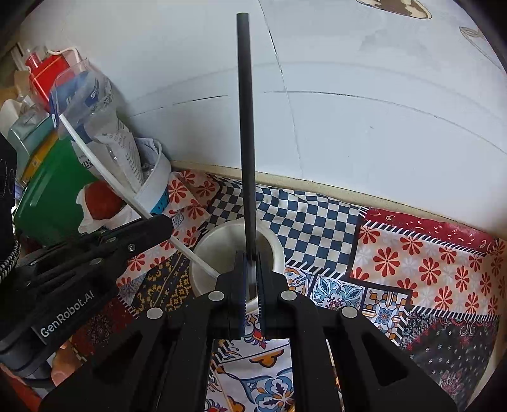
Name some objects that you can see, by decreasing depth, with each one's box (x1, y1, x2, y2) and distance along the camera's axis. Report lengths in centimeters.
white plastic container: [76, 138, 171, 233], 29.2 cm
white plastic container: [189, 218, 285, 313], 20.1 cm

